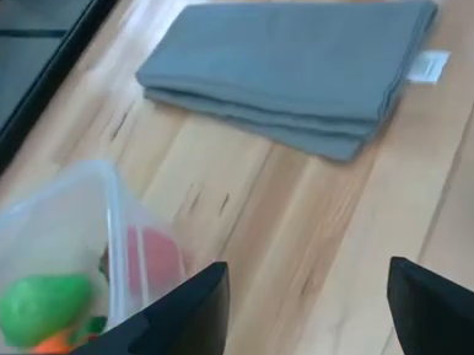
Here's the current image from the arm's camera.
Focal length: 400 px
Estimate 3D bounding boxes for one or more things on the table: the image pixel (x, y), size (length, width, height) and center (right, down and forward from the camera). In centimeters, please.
- gray folded cloth: [322, 79]; [22.5, 12.0, 2.5]; [2.2, -9.0, 32.0] cm

